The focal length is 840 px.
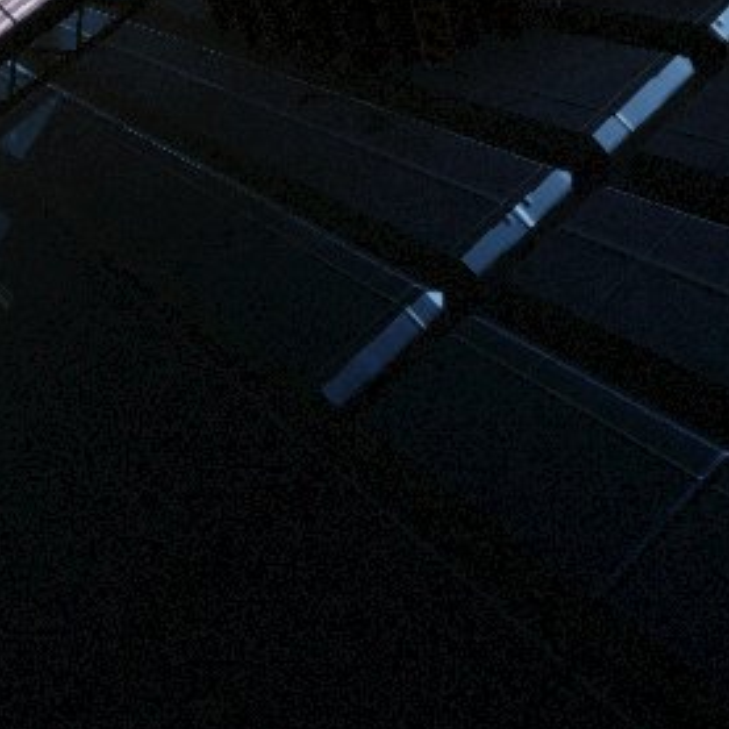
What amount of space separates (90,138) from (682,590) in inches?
192

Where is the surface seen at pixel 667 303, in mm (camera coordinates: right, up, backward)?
(1174, 264, -3556)

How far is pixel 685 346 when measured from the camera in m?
3.41

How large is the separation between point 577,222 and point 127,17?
486cm

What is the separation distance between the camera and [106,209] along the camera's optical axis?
5238 millimetres

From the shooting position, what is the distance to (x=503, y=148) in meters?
4.73

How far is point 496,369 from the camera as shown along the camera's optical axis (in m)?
3.59

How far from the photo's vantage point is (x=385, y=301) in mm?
4013

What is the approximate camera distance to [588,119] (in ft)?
14.3

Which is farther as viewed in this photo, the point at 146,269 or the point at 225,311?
the point at 146,269

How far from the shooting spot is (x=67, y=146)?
19.5 ft

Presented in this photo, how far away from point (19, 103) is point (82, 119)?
99 cm

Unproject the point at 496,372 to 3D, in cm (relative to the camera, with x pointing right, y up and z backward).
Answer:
(51, -1, -359)

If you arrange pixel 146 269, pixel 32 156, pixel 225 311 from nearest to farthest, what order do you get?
pixel 225 311 → pixel 146 269 → pixel 32 156

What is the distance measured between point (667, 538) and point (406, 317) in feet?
4.81

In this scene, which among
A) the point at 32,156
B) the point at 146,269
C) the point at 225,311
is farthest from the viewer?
the point at 32,156

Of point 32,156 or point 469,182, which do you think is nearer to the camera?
point 469,182

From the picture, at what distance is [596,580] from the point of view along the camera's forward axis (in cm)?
297

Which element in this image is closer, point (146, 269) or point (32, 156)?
point (146, 269)

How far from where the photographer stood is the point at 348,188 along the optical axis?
15.1 ft

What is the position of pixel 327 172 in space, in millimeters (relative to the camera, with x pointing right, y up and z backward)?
(-231, 1117, -4758)

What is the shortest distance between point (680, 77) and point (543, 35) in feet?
2.82

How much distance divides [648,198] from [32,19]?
523cm
